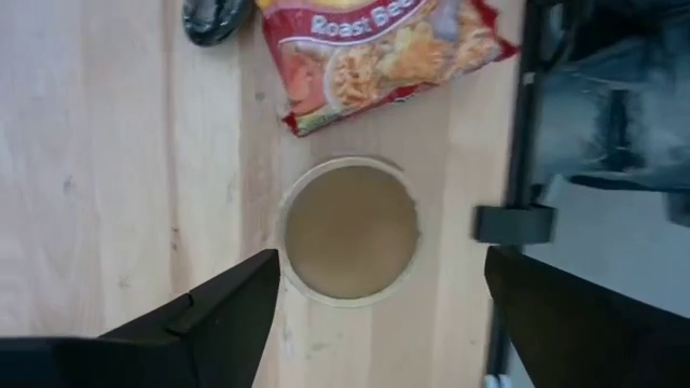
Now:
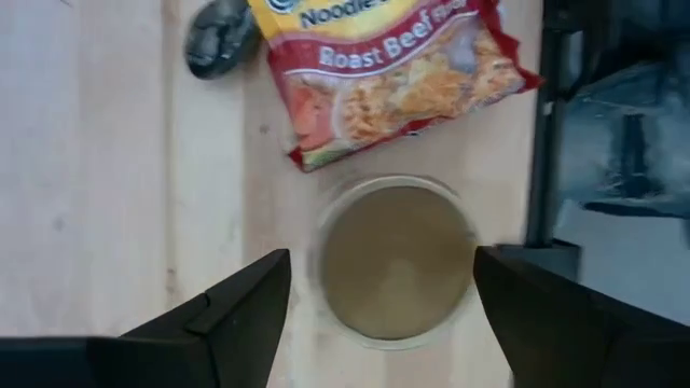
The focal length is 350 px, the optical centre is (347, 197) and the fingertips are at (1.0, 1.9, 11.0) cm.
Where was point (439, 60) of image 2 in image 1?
[423, 30]
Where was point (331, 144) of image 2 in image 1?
[322, 110]
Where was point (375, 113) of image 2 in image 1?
[364, 80]
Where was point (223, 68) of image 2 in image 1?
[220, 35]
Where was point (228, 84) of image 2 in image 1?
[225, 52]
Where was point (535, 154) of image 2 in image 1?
[516, 121]
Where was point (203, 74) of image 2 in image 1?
[201, 42]
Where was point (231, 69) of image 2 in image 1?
[227, 36]
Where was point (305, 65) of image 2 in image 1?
[298, 33]
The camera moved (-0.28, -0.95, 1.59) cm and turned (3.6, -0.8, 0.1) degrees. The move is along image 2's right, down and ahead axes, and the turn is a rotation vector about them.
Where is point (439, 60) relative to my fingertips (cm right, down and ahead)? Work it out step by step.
In image 1: (423, 30)
Lens distortion: small
Corrected for the turn = (423, 30) rotated by (-3.6, 0.8, -0.1) degrees = (426, 56)
Disparity in x = 426 - 439 = -13 px
Pixels from centre = 426 - 347 = 79 px
Depth = (focal length × move right - pixels from centre × move ahead) / disparity = (350 × (-0.28) - 79 × 1.59) / (-13) = (-98 - 125.61) / (-13) = -223.61 / (-13) = 17.2 cm
Right of the camera = (x - centre x) × depth / focal length = (439 - 347) × 17.2 / 350 = 4.5 cm
Down from the camera = (y - centre y) × depth / focal length = (60 - 197) × 17.2 / 350 = -6.7 cm
Offset = (right, down, depth) - fingertips = (4.5, -6.7, 17.2) - (1.0, 1.9, 11.0) = (3.5, -8.6, 6.2) cm
Between the fingers? no
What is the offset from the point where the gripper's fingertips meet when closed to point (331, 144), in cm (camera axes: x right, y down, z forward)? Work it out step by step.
In image 1: (322, 110)
Lens distortion: small, but the shift is too small to rely on once the turn is undone
Estimated depth ≈ 19.0 cm
Right of the camera = (x - centre x) × depth / focal length = (331 - 347) × 19.0 / 350 = -0.9 cm
Down from the camera = (y - centre y) × depth / focal length = (144 - 197) × 19.0 / 350 = -2.9 cm
Offset = (right, down, depth) - fingertips = (-0.9, -2.9, 19.0) - (1.0, 1.9, 11.0) = (-1.9, -4.8, 8.0) cm
Between the fingers? no
